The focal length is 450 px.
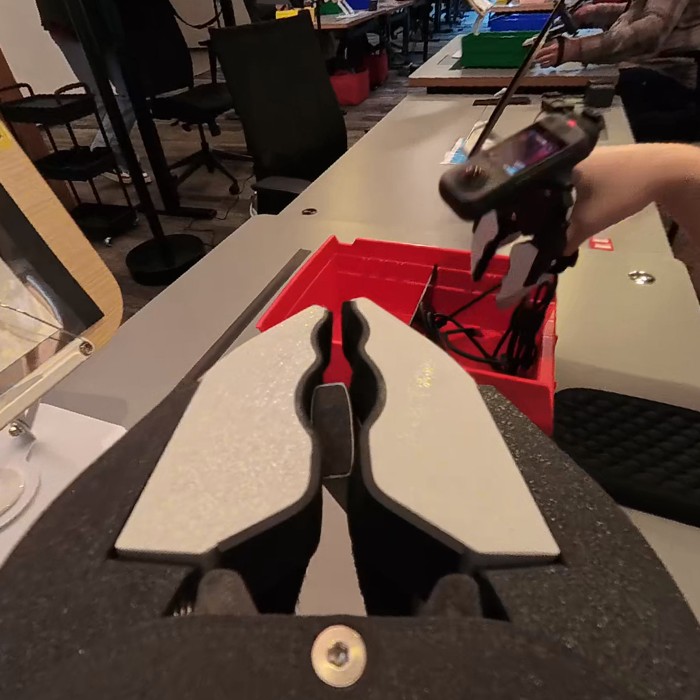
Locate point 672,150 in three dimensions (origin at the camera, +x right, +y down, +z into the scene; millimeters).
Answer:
(252, -158, 353)

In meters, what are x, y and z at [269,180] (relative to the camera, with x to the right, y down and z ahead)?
(-0.241, -0.508, 1.327)

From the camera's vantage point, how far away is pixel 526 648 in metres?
0.051

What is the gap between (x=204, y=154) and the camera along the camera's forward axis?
115.85 inches

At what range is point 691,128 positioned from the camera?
177.6cm

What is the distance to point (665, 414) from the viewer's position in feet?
1.491

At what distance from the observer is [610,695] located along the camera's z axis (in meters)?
0.048

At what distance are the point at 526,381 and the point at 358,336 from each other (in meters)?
0.305

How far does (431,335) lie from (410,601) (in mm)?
284

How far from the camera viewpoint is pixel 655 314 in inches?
23.86

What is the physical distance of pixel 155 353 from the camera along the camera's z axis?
0.597 m

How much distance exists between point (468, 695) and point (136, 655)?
0.116 feet

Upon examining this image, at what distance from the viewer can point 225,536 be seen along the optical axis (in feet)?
0.215

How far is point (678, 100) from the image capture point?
1.745 meters

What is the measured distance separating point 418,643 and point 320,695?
1.2 cm

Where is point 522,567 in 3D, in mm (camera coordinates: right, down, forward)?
(24, 30, 64)
